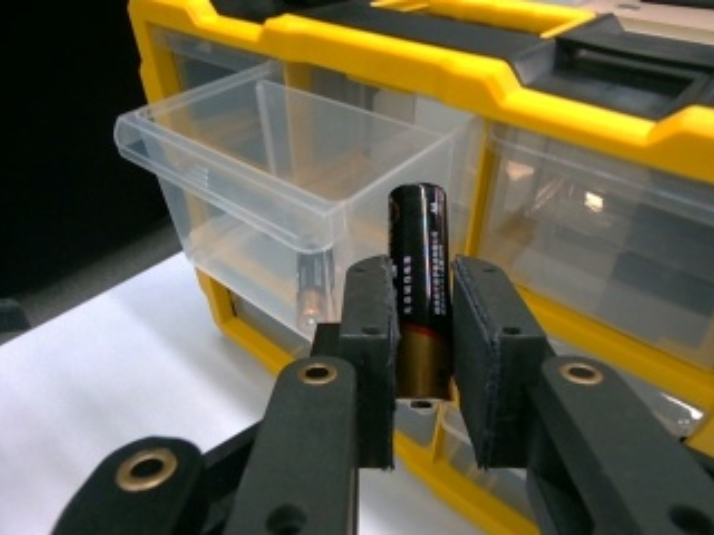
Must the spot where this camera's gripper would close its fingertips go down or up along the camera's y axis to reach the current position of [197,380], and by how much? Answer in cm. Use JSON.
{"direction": "down", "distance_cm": 9.7}

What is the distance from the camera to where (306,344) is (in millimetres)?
416

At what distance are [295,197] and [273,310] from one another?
0.080 meters

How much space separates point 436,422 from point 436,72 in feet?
0.760

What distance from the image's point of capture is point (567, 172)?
17.7 centimetres

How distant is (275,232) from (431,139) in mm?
81

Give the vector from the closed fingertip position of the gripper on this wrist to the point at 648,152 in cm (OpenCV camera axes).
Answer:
(8.1, -4.6, 4.1)

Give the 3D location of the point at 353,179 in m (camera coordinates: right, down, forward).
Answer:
(-0.001, -0.043, 0.237)

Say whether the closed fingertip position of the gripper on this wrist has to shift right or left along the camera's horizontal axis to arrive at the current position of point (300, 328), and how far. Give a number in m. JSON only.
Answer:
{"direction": "left", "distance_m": 0.038}

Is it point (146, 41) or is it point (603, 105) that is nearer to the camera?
point (603, 105)

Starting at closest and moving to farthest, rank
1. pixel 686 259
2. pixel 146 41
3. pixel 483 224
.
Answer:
pixel 686 259
pixel 483 224
pixel 146 41

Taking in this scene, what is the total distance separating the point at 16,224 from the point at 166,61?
4.204 ft

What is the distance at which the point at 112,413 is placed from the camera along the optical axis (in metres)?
0.434

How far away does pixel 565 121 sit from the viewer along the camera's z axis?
0.549 ft

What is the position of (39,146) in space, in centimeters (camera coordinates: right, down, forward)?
(-82.5, -31.6, 128.9)

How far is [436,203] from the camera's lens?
12.9 centimetres

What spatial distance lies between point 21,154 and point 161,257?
0.528 m

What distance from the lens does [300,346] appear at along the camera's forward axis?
16.76 inches

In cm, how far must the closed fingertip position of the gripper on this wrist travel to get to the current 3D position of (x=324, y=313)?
8.1

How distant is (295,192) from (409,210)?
0.042m

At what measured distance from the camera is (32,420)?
1.408 feet

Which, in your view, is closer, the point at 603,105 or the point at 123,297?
the point at 603,105

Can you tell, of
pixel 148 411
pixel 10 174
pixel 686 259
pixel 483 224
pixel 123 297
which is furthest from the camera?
pixel 10 174

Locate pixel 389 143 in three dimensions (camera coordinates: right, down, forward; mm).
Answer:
(14, -54, 211)

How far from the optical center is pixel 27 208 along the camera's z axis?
134.2cm

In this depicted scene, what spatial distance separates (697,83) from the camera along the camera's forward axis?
179mm

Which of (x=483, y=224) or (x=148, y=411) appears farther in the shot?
(x=148, y=411)
